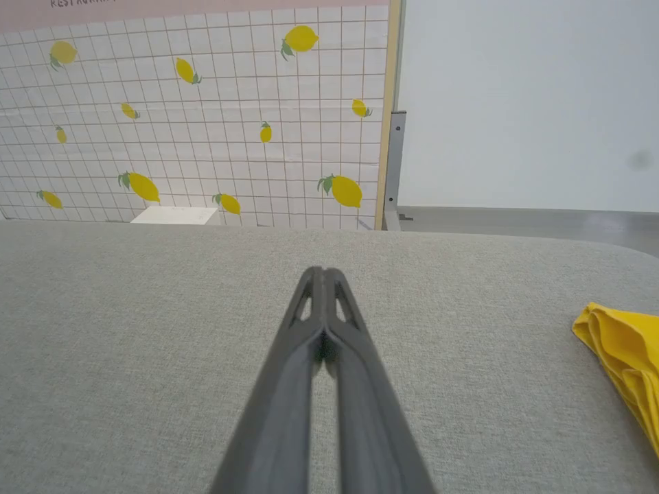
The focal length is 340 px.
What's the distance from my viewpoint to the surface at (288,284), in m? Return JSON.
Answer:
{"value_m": 0.322}
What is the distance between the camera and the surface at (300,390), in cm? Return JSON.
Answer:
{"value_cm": 6.8}
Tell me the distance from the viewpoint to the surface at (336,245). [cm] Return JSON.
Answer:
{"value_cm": 39.2}
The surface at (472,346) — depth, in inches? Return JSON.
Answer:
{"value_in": 10.3}
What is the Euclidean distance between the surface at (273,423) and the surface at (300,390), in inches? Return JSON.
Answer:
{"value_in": 0.4}
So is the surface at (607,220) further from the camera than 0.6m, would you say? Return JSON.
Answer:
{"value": true}
